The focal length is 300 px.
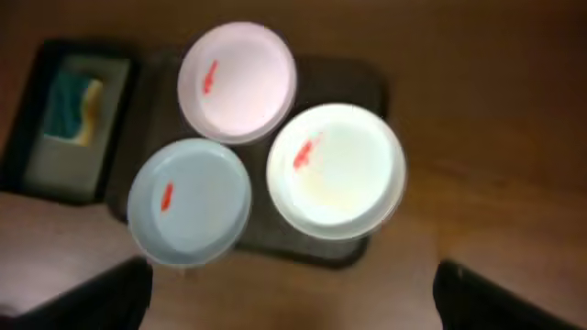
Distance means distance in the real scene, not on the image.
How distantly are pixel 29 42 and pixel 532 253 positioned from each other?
2.984ft

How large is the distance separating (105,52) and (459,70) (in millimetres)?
596

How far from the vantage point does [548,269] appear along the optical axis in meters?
0.372

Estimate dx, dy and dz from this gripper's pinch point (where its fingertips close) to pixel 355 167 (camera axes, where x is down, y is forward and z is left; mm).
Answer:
(-30, 333, -93)

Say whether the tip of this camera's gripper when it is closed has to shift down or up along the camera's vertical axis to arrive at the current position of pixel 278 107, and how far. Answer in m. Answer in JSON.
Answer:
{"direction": "up", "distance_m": 0.122}

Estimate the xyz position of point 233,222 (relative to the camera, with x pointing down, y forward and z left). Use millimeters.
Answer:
(87, 442, 85)

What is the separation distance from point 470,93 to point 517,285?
0.861 feet

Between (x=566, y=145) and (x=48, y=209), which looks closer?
(x=566, y=145)

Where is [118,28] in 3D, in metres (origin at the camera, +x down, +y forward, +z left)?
(-0.250, 0.546, 0.318)

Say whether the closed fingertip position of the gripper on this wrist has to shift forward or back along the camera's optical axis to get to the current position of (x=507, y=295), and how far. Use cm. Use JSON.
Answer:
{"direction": "back", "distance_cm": 2.7}

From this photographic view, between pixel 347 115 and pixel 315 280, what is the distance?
0.238 meters

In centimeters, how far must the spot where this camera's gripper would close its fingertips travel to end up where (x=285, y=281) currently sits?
35.0

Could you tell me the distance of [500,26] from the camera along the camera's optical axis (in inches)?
17.23

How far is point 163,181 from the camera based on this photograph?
18.59 inches

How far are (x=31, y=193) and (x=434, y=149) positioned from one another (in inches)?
25.99

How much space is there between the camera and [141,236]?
44.7 cm

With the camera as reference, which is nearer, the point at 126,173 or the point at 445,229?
the point at 445,229

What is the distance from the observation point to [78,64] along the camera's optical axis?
0.541 metres

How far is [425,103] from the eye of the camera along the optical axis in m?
0.434

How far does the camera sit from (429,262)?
39.4 centimetres

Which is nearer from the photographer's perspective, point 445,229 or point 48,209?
point 445,229

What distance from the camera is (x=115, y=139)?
0.483 meters

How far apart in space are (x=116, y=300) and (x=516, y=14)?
22.98 inches

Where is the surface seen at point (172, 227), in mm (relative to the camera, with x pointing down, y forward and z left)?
(98, 454, 180)

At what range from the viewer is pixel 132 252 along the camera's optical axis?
46.3 centimetres
